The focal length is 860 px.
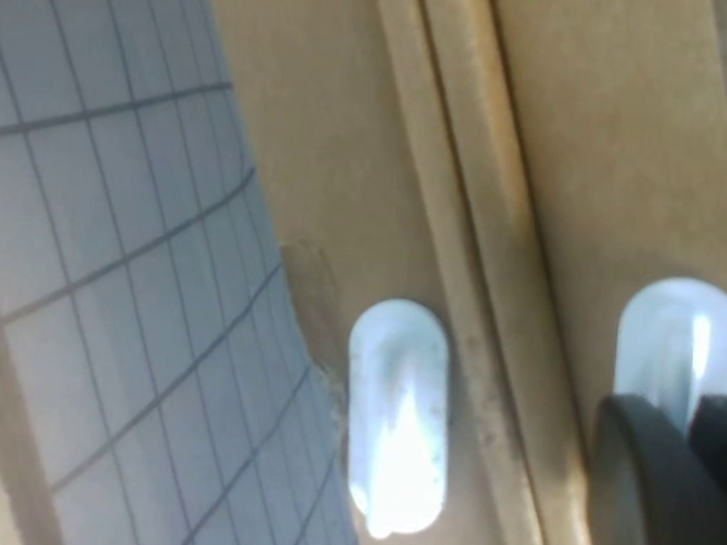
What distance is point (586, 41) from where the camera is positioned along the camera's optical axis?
0.397 feet

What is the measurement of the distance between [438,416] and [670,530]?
6.9 centimetres

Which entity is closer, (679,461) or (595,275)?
(679,461)

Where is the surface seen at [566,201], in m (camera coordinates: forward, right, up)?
(0.129, 0.030, 0.011)

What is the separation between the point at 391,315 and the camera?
0.141 m

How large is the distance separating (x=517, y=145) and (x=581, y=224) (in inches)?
0.59

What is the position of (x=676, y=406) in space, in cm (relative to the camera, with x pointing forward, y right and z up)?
(11.7, 4.2, -1.8)

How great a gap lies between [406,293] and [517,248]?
21 millimetres

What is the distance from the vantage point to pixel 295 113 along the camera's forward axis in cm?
13.8

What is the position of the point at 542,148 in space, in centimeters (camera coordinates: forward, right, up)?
(12.8, 2.6, 1.8)

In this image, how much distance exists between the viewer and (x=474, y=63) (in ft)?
0.405

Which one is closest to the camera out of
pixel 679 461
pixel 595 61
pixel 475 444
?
pixel 679 461

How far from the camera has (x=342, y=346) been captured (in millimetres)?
150

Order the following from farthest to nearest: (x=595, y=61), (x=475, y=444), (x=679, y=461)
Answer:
(x=475, y=444)
(x=595, y=61)
(x=679, y=461)

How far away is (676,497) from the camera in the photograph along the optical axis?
83 mm

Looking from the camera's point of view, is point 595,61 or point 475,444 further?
point 475,444

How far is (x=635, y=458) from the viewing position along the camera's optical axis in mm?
93

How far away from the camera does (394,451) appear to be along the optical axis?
5.67 inches

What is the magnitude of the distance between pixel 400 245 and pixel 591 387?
0.037 metres

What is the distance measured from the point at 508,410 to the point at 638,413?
0.034 meters

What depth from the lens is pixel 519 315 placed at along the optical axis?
13.3 centimetres
